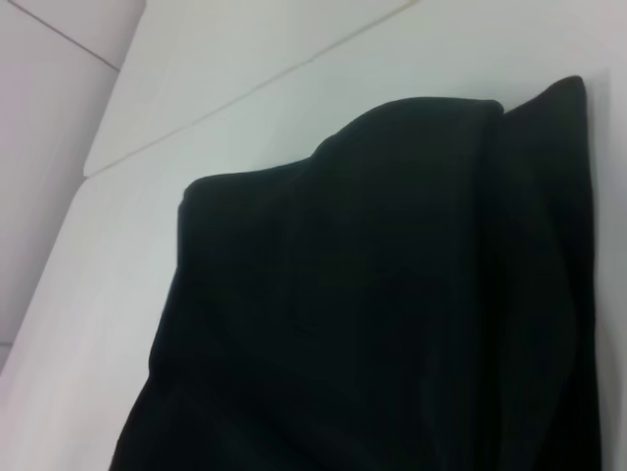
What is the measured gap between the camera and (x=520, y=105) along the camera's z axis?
27.0 cm

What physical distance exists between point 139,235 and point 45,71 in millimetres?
375

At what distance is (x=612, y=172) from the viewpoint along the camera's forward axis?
8.80 inches

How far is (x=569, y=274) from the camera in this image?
21.9 centimetres

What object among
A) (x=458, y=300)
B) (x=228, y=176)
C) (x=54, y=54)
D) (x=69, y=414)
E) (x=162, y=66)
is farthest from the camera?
(x=54, y=54)

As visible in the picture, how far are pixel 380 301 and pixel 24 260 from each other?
2.034 feet

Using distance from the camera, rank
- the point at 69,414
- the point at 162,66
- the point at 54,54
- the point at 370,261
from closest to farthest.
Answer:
the point at 370,261, the point at 69,414, the point at 162,66, the point at 54,54

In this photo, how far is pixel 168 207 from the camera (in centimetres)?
50.9

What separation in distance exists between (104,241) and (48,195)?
234 millimetres

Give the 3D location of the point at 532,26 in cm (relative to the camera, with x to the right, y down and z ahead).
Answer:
(10.1, -10.1, 28.5)

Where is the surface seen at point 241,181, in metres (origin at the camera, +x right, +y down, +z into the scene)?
(-0.053, -0.039, 0.403)

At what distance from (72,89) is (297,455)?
681mm

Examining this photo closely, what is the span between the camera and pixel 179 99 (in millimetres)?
599

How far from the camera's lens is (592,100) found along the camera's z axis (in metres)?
0.244

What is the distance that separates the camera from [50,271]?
67.7 cm

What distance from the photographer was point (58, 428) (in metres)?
0.485

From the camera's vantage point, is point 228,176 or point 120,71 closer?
point 228,176

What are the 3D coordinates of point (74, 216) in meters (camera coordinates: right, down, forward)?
(-0.284, -0.025, 0.696)

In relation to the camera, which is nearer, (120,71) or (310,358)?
(310,358)

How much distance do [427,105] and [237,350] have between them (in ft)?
0.546

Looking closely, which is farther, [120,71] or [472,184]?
[120,71]

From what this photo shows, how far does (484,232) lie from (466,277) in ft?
0.072

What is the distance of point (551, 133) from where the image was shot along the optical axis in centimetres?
24.7
